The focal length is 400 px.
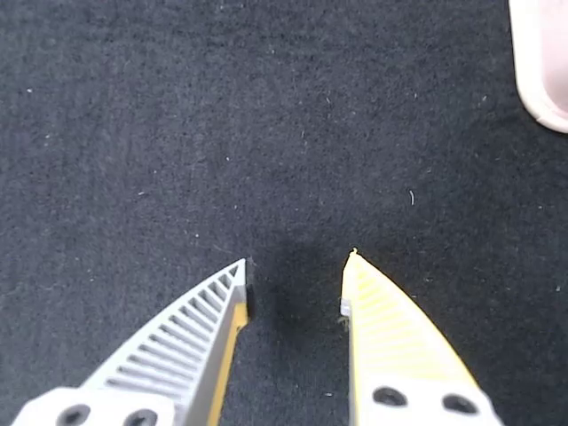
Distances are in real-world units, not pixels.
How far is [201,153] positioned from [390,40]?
3.25 inches

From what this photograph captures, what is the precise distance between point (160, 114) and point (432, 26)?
0.353ft

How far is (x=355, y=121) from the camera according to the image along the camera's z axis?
0.487 ft

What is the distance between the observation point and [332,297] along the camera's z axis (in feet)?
0.470

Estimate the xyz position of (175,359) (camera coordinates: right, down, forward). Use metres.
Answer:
(-0.024, 0.032, 0.089)

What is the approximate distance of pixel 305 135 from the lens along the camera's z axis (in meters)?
0.149

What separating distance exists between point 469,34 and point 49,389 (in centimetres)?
20.2

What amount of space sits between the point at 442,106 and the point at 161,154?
0.106m

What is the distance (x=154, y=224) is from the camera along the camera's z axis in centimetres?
14.9

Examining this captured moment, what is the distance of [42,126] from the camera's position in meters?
0.155

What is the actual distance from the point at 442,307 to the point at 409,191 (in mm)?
42

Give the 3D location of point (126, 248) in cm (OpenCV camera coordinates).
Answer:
(-5.8, 1.3, 14.9)

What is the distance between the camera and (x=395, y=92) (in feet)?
0.488

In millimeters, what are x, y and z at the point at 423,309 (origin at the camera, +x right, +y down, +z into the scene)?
(50, 34, 142)

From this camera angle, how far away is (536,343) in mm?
138

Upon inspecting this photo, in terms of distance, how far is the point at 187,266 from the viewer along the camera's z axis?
0.147 m

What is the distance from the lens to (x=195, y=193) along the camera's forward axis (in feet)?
0.489

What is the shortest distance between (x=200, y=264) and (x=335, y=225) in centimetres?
5.2
